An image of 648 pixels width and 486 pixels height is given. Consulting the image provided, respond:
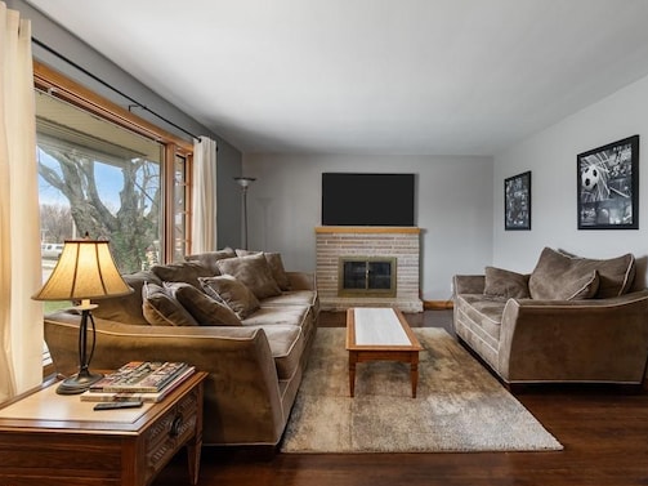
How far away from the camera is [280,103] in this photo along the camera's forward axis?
3483 millimetres

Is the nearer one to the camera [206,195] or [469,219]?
[206,195]

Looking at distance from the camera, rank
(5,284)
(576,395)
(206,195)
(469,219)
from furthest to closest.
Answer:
(469,219), (206,195), (576,395), (5,284)

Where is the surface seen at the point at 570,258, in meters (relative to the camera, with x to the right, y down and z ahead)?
(2.22, 0.14, 3.16)

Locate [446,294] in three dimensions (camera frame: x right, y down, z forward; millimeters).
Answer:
(1936, 805, 5707)

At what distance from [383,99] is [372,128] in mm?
931

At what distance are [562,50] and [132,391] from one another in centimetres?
297

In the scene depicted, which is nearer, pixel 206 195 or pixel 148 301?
pixel 148 301

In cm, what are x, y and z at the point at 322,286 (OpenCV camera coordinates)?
(0, 66, 572)

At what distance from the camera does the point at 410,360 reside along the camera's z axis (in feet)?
8.14

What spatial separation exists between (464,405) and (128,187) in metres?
3.21

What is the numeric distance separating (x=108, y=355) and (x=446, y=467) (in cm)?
171

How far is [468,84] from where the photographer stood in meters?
2.83

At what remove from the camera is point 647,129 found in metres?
2.56

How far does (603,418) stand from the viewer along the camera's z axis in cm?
222

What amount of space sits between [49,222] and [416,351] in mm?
2490

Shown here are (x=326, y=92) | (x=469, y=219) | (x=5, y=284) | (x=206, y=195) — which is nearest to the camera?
(x=5, y=284)

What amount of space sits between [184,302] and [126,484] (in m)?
1.01

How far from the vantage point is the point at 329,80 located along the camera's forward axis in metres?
2.88

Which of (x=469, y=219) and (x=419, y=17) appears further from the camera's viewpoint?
(x=469, y=219)

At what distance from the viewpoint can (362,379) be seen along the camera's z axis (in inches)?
113

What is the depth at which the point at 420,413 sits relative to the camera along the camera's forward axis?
233cm

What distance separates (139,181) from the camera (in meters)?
3.58
